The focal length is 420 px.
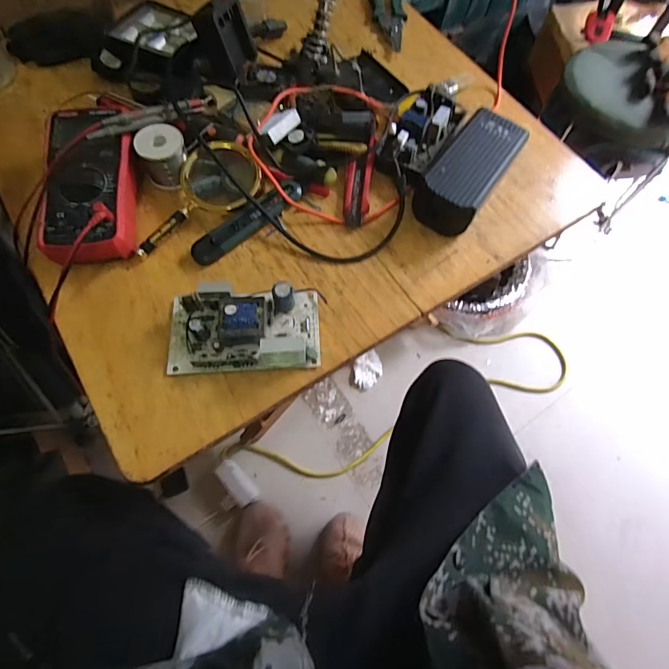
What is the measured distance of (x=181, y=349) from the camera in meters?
0.420

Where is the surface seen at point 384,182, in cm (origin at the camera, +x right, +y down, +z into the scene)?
(6.3, -19.2, 51.6)

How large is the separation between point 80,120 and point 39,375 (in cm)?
35.9

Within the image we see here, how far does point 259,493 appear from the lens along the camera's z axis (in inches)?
34.24

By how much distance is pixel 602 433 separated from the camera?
94.4 cm

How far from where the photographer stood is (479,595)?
1.162 feet

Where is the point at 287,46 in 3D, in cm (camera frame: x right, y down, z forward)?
(-7.0, -43.4, 61.6)

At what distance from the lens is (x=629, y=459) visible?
0.921m

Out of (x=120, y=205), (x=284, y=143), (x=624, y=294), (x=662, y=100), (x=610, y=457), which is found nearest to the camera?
(x=120, y=205)

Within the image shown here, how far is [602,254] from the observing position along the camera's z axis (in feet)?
3.844

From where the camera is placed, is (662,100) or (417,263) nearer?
(417,263)

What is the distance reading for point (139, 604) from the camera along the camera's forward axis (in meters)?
0.435

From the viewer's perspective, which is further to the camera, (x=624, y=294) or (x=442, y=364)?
(x=624, y=294)

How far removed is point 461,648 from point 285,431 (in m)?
0.635

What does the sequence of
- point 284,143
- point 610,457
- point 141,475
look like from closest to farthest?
point 141,475 → point 284,143 → point 610,457

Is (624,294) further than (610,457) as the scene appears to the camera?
Yes

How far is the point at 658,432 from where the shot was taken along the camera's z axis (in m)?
0.897

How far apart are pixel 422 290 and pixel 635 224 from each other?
1100mm

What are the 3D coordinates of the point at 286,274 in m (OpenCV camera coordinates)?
(-0.054, -0.068, 0.467)

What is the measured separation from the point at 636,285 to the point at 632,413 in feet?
1.419

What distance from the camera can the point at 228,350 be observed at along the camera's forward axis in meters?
0.424

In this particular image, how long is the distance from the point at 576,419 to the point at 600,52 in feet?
2.610

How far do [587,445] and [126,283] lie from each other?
1.002 m
